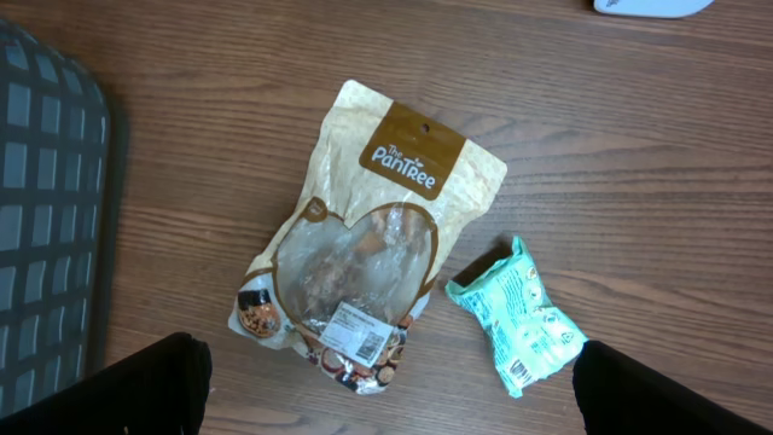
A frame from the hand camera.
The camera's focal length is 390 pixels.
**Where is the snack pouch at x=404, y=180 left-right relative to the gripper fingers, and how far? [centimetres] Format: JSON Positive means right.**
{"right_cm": 1.3}

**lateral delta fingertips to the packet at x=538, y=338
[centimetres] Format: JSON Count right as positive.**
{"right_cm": 12.0}

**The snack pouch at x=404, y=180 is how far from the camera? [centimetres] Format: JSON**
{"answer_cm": 30.7}

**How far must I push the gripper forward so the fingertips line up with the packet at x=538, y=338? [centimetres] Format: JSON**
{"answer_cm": 16.8}

